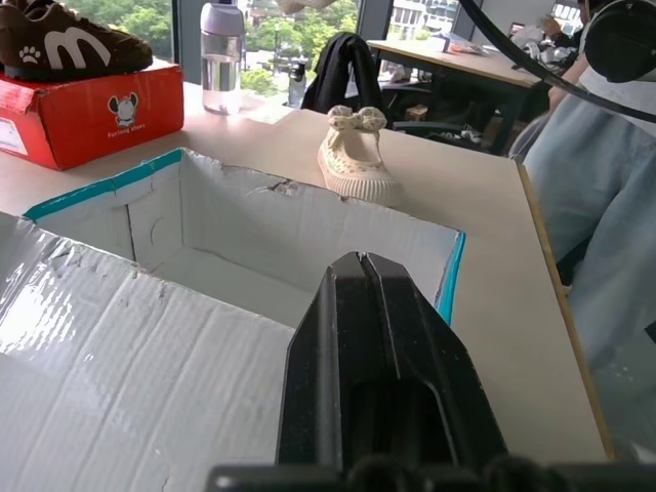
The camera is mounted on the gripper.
Input: Depth reading at the person seen at <605, 205>? Use a full sentence.
Output: From the lens, the person seen at <605, 205> is about 76.1 centimeters away.
Input: Estimate how far from the lens the point at <322, 242> is. Use a full sentence.
Output: The point at <322, 242> lies at roughly 27.2 centimeters from the camera.
Input: What's the camera's distance to the point at <648, 205>? Use a full sentence.
Output: The point at <648, 205> appears at a camera distance of 71.2 centimeters.
Input: depth of the point at <180, 338>
Use a full sentence.
Output: The camera is separated from the point at <180, 338> by 14.4 centimeters.
